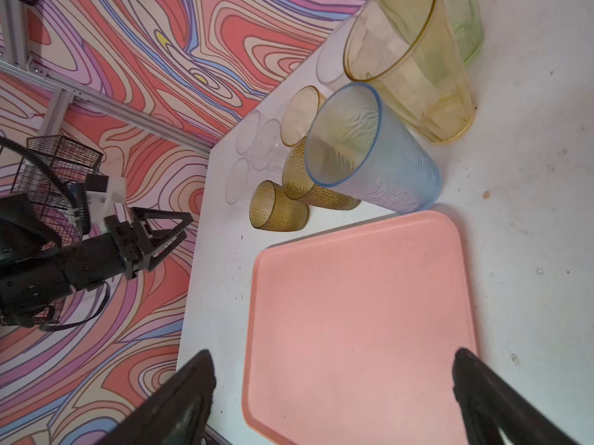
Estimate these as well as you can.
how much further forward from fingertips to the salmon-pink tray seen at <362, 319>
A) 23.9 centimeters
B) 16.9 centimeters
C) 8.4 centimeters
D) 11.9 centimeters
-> B)
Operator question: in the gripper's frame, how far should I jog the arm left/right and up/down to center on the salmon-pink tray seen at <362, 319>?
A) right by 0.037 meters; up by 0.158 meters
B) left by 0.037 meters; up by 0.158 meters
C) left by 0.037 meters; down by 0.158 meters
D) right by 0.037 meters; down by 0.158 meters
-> D)
